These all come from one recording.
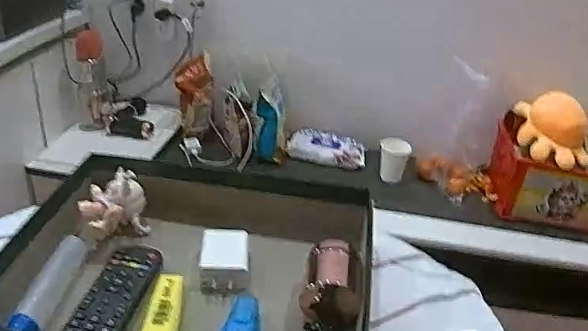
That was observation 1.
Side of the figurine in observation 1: left.
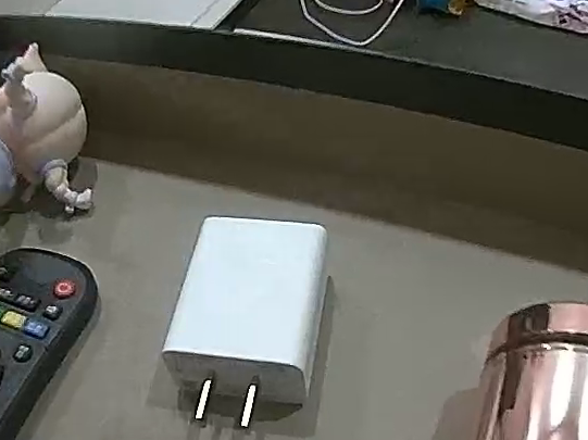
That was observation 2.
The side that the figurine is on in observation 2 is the left.
